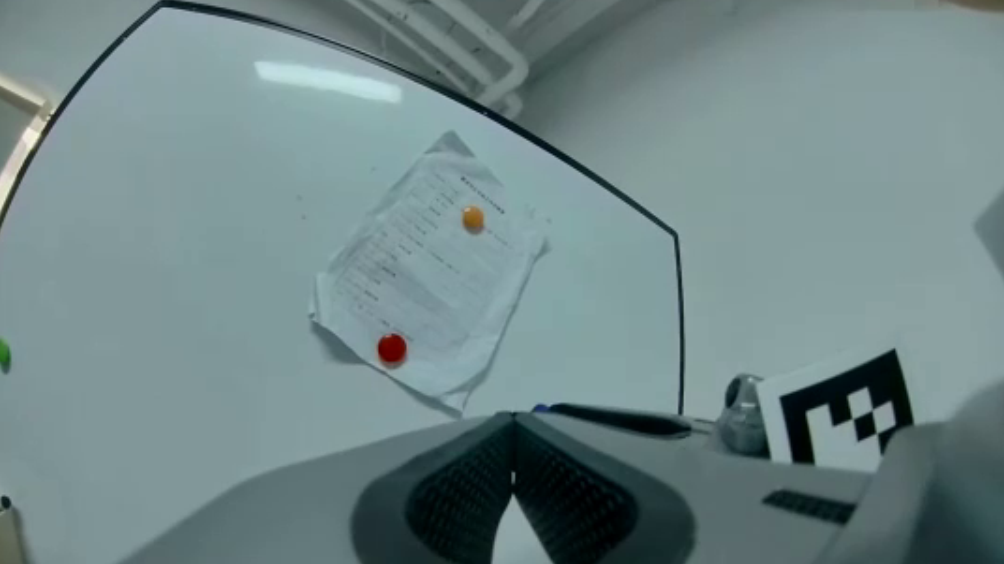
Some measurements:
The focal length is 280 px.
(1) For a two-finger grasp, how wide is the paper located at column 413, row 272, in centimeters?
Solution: 20.4 cm
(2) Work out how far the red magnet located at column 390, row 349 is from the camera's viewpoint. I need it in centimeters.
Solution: 27.3 cm
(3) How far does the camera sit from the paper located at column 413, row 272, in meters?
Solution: 0.311 m
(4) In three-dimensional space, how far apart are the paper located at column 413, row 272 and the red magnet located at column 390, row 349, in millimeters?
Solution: 89 mm
